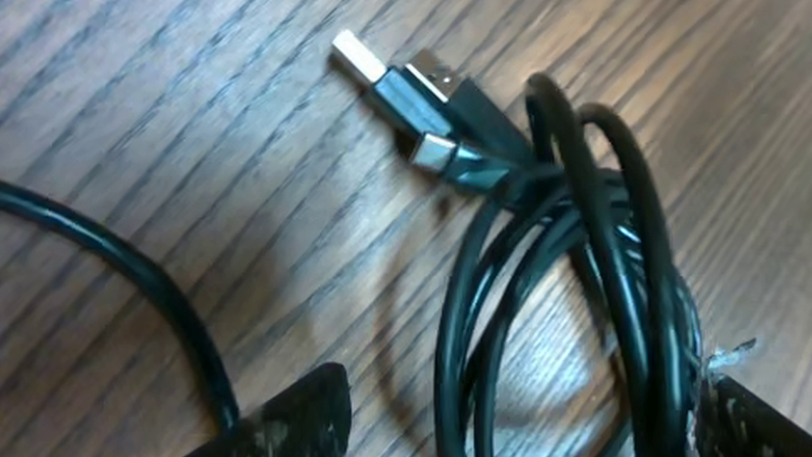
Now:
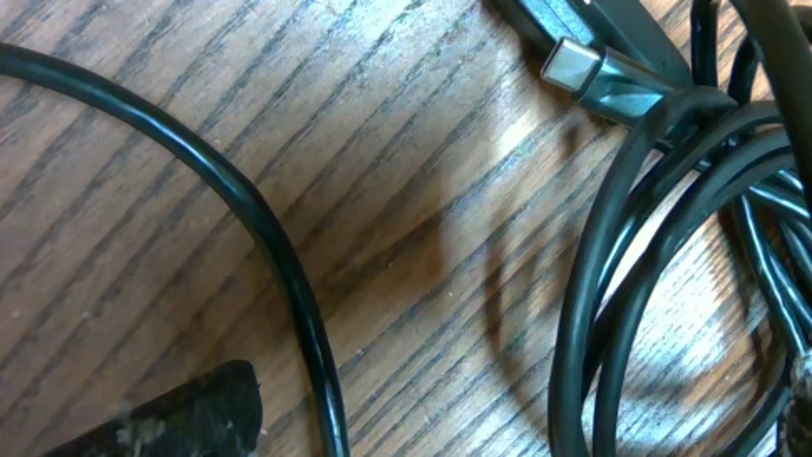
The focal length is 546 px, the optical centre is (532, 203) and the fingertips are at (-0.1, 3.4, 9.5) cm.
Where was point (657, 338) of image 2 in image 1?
[531, 370]
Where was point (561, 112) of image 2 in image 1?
[431, 188]
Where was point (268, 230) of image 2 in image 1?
[175, 308]
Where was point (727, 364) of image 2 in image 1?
[592, 386]
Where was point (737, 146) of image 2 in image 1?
[570, 205]
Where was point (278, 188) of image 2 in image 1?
[182, 270]
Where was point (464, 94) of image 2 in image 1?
[347, 179]
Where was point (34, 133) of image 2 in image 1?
out of view
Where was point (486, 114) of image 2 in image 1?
[367, 194]
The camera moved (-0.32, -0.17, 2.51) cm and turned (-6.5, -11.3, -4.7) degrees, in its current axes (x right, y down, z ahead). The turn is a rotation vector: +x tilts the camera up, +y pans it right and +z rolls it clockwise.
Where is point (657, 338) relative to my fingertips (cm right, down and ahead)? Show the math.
In image 1: (531, 370)
Lens distortion: small
Without the rotation = (531, 370) rotated by (6.5, 11.3, 4.7) degrees = (627, 310)
Parallax in x = 627 - 657 = -30 px
Pixels from centre = 627 - 532 = 95 px
Depth = (focal length × move right - pixels from centre × move ahead) / parallax = (546 × (-0.32) - 95 × 2.51) / (-30) = (-174.72 - 238.45) / (-30) = -413.17 / (-30) = 13.8 cm
Right of the camera = (x - centre x) × depth / focal length = (657 - 532) × 13.8 / 546 = 3.2 cm
Down from the camera = (y - centre y) × depth / focal length = (338 - 203) × 13.8 / 546 = 3.4 cm
Offset = (right, down, depth) - fingertips = (3.2, 3.4, 13.8) - (-0.1, 3.4, 9.5) = (3.3, 0.0, 4.3) cm
Between the fingers? no
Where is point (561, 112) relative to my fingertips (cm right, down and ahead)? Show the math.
In image 1: (431, 188)
Lens distortion: small
Without the rotation = (431, 188) rotated by (6.5, 11.3, 4.7) degrees = (543, 122)
Parallax in x = 543 - 561 = -18 px
Pixels from centre = 543 - 532 = 11 px
Depth = (focal length × move right - pixels from centre × move ahead) / parallax = (546 × (-0.32) - 11 × 2.51) / (-18) = (-174.72 - 27.61) / (-18) = -202.33 / (-18) = 11.2 cm
Right of the camera = (x - centre x) × depth / focal length = (561 - 532) × 11.2 / 546 = 0.6 cm
Down from the camera = (y - centre y) × depth / focal length = (112 - 203) × 11.2 / 546 = -1.9 cm
Offset = (right, down, depth) - fingertips = (0.6, -1.9, 11.2) - (-0.1, 3.4, 9.5) = (0.7, -5.3, 1.7) cm
Between the fingers? no
